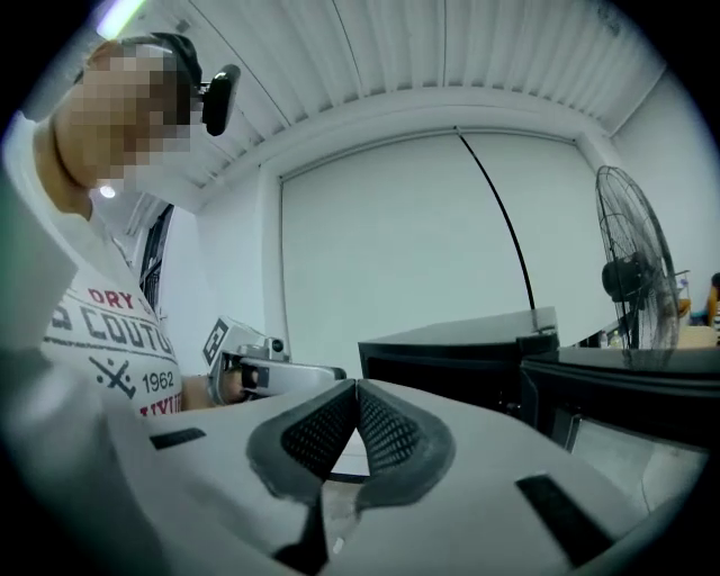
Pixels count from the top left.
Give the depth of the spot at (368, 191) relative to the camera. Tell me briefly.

Its depth is about 1.149 metres.

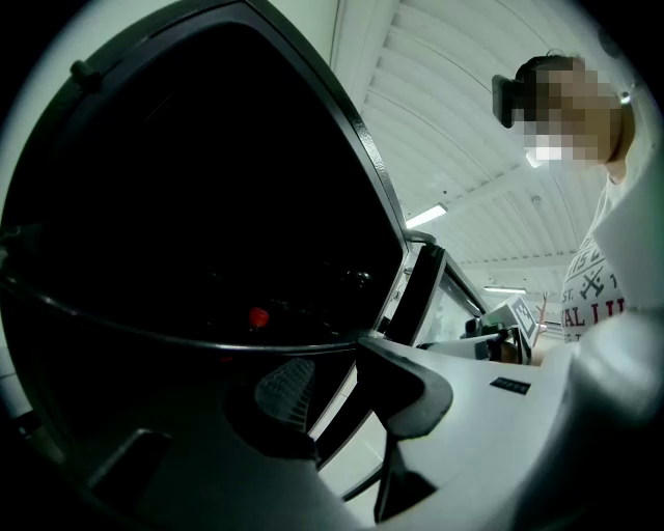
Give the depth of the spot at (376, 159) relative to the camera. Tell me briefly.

Its depth is about 0.127 metres.

